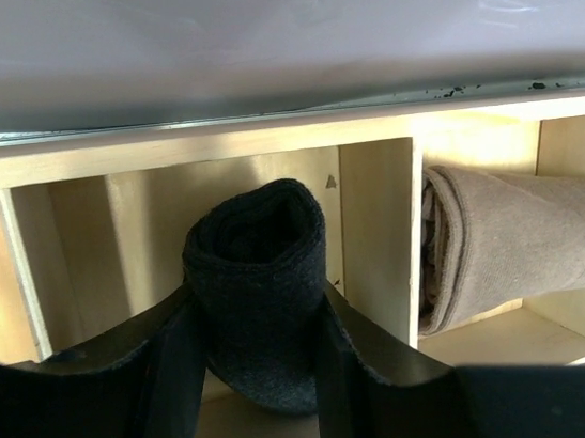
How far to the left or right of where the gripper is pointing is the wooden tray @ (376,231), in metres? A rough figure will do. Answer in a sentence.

The left/right gap between the gripper fingers and the wooden tray @ (376,231) measures 0.04m right.

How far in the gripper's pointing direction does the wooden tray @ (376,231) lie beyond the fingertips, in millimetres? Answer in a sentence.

The forward distance from the fingertips along the gripper's pointing direction to the wooden tray @ (376,231) is 14mm.

